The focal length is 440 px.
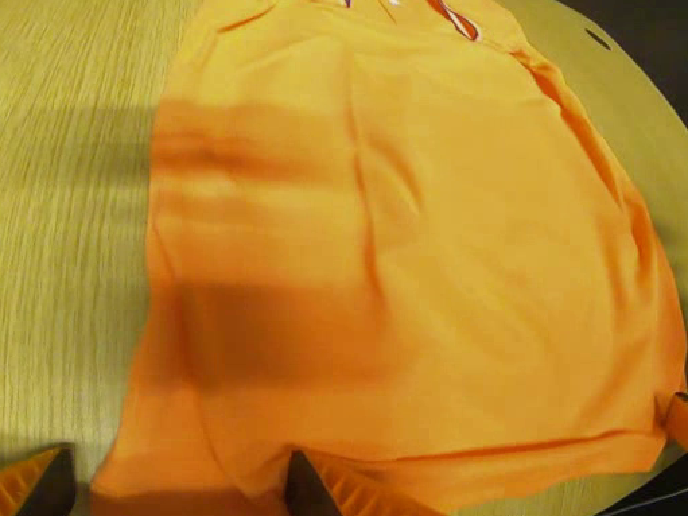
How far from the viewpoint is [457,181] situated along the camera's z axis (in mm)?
213

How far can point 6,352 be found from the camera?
11.9 cm

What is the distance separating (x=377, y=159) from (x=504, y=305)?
0.313 feet

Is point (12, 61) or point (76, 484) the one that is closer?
point (76, 484)

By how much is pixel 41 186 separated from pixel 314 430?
160mm

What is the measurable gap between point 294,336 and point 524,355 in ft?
0.375

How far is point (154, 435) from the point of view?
5.04 inches

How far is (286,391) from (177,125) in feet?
0.455

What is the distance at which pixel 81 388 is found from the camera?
12.6 centimetres

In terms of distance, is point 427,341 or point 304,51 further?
point 304,51

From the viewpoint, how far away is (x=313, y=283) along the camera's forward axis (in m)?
0.167

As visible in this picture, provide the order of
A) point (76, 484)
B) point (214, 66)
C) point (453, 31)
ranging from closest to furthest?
point (76, 484) < point (214, 66) < point (453, 31)

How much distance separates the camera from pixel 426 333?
6.88 inches

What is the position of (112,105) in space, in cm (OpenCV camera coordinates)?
(-10.5, -8.8, 17.6)

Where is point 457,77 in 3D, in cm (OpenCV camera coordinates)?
(8.4, -13.0, 25.5)

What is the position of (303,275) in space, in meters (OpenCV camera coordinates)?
(-0.016, 0.008, 0.168)

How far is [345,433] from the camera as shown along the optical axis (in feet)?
0.493

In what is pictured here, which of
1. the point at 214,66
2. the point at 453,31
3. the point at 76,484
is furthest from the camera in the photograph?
the point at 453,31

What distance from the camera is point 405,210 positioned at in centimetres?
19.4

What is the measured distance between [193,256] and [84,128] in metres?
0.092

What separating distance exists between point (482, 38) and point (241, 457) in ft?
1.205

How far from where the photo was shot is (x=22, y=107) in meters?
0.159

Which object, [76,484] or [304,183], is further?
[304,183]
